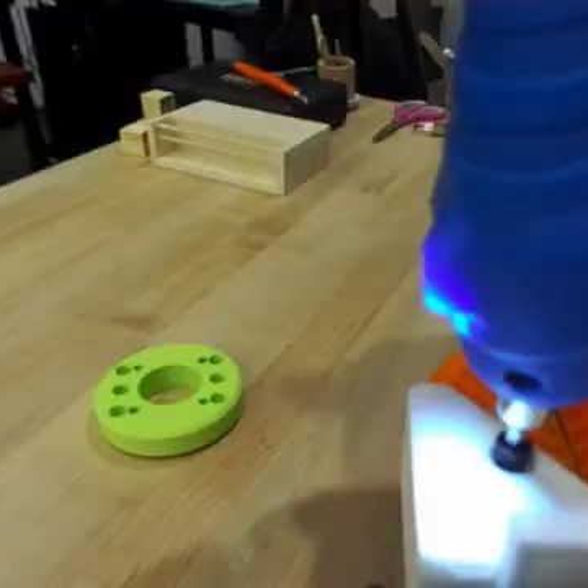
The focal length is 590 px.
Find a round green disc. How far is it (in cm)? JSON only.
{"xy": [169, 391], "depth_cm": 39.1}
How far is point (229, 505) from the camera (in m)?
0.327
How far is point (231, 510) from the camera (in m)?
0.325
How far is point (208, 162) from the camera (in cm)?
70.0
